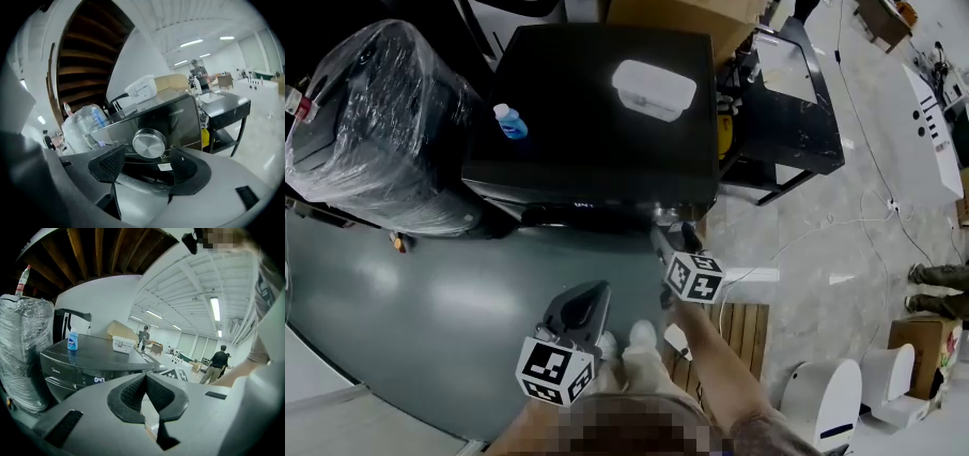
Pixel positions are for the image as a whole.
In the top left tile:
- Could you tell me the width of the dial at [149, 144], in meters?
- 0.060 m.
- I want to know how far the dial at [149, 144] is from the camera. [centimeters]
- 11.5 cm.
